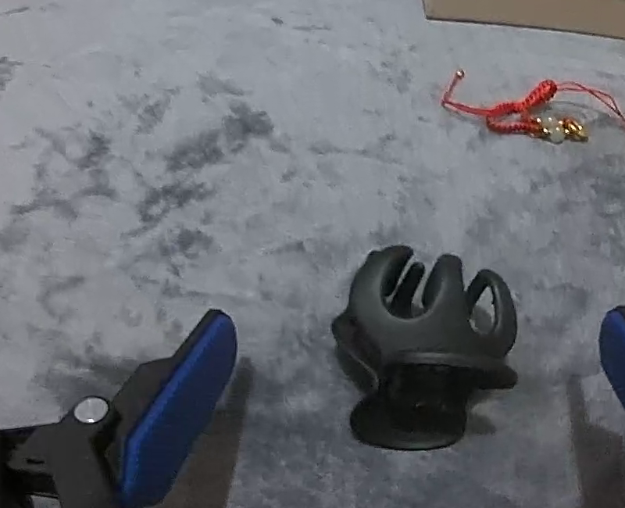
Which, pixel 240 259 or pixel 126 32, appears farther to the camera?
pixel 126 32

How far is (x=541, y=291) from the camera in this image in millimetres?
151

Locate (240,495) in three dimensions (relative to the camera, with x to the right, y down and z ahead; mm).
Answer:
(-22, 66, 119)

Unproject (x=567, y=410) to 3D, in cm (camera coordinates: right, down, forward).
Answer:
(7.3, 5.0, 12.5)

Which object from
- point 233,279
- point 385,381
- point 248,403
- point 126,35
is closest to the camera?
point 385,381

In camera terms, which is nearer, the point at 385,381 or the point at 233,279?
the point at 385,381

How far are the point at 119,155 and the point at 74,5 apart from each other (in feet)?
0.795

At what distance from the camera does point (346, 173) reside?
0.193 metres

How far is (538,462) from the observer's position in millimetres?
117

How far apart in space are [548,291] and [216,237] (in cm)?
12.0

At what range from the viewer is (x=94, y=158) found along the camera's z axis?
0.686 ft

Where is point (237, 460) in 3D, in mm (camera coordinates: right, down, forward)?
(-23, 58, 125)

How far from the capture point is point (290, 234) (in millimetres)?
176

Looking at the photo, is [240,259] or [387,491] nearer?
[387,491]

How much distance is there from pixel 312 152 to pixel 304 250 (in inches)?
2.08

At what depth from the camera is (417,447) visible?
0.404 feet

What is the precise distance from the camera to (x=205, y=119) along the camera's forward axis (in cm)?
22.3

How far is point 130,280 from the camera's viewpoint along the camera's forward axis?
0.167 metres

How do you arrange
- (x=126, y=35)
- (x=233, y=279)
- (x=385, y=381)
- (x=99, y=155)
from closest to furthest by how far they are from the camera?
1. (x=385, y=381)
2. (x=233, y=279)
3. (x=99, y=155)
4. (x=126, y=35)

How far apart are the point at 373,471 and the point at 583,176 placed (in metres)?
0.148

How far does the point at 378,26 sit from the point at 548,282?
0.655 feet

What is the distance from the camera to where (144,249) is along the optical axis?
0.574ft

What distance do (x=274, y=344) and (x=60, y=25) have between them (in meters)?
0.326
